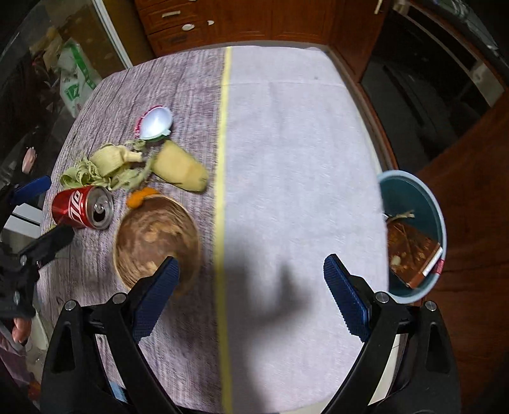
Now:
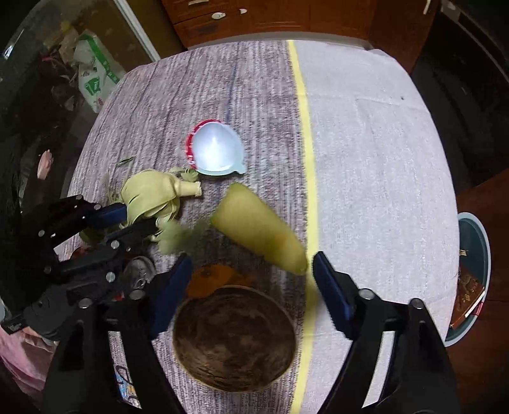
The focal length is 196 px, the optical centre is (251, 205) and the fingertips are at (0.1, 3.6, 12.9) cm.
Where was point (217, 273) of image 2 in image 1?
[147, 190]
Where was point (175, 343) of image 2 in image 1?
[116, 251]
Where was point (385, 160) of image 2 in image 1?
[287, 119]
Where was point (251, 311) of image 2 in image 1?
[172, 227]
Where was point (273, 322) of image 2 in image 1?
[188, 235]
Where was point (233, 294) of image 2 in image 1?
[158, 208]
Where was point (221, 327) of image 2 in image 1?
[152, 245]
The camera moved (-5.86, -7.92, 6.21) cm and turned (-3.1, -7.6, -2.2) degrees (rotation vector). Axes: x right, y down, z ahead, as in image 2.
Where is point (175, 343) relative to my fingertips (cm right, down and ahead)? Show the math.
In image 1: (116, 251)
Lens distortion: too large to triangulate
Depth ≈ 12.2 cm
Right of the camera ≈ -6.2 cm
Down from the camera ≈ 11.3 cm
From the fingertips = (right, down, depth) - fingertips = (-6.2, 11.3, 12.2) - (0.1, 3.6, 12.9) = (-6.3, 7.7, -0.7) cm
Between the fingers? no
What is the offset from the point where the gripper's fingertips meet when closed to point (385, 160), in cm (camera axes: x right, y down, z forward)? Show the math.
In image 1: (287, 119)
Lens distortion: too large to triangulate
Depth ≈ 17.0 cm
Right of the camera ≈ 14.3 cm
Down from the camera ≈ -4.9 cm
From the fingertips = (right, down, depth) - fingertips = (14.3, -4.9, 17.0) - (0.1, 3.6, 12.9) = (14.2, -8.5, 4.1) cm
Between the fingers? no
